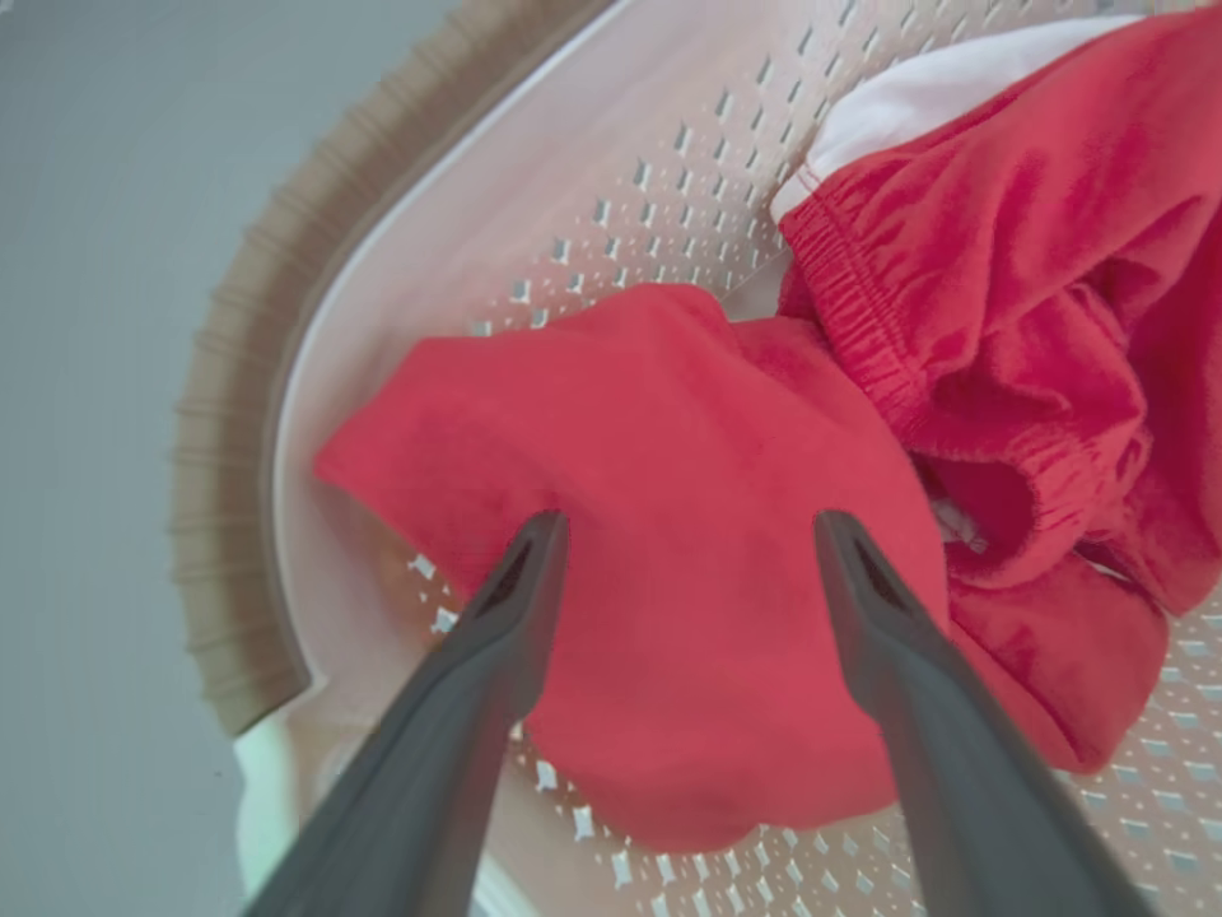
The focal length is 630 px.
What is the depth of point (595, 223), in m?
0.133
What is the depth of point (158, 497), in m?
0.192
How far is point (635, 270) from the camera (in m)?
0.155
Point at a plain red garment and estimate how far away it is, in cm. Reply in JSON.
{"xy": [1054, 278], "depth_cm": 11.3}
